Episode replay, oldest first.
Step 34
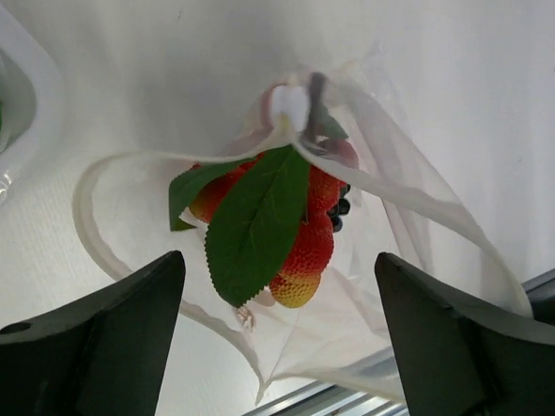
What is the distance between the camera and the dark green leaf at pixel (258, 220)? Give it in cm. 17.6 centimeters
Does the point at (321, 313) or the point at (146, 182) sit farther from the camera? the point at (321, 313)
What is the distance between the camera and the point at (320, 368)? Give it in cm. 41.8 centimeters
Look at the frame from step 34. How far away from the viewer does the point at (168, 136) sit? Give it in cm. 30.8 centimeters
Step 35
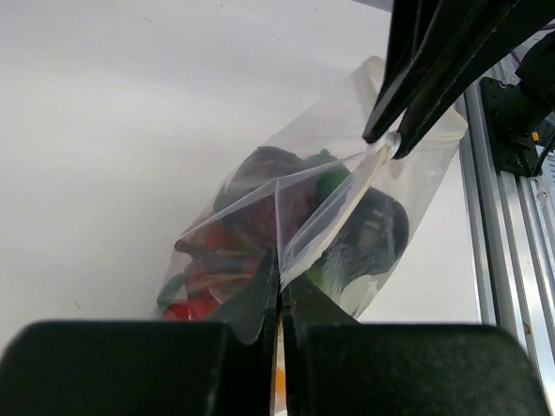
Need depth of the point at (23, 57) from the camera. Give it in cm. 45.7 centimeters
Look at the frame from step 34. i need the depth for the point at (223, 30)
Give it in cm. 30.6 centimeters
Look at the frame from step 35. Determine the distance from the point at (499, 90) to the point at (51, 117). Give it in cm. 64.9 centimeters
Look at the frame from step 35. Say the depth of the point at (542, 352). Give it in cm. 37.5 centimeters
